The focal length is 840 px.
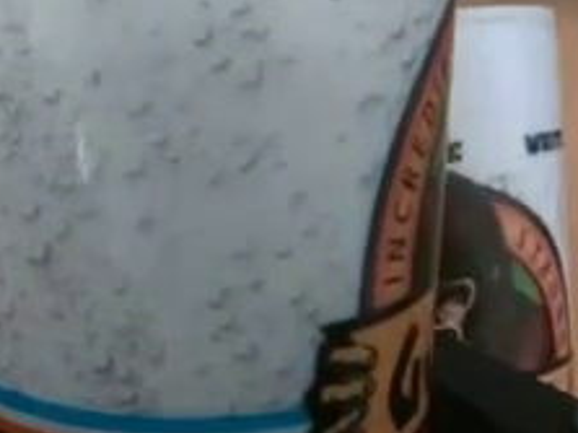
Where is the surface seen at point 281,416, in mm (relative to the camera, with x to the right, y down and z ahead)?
(-1, 15, 67)

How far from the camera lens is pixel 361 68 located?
6.5cm

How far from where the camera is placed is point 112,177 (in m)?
0.06

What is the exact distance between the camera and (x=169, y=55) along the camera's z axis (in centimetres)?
5.9

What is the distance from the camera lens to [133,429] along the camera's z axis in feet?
0.21

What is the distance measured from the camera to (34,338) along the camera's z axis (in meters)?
0.07

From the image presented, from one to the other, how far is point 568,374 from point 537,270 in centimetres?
1.7

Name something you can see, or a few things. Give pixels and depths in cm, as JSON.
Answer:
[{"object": "orange-and-white sealant tube", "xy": [159, 97], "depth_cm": 6.0}]

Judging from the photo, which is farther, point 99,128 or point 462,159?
point 462,159

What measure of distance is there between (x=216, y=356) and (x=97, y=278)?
0.01 meters

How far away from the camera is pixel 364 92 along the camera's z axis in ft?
0.22

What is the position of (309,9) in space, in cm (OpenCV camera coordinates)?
(0.1, -1.5, 6.2)

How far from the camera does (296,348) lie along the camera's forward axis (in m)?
0.07

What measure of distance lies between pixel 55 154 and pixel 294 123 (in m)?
0.02

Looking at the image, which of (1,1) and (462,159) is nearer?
(1,1)

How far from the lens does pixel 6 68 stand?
61 mm

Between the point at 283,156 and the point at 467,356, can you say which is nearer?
the point at 283,156

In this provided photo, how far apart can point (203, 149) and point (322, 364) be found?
0.02 metres
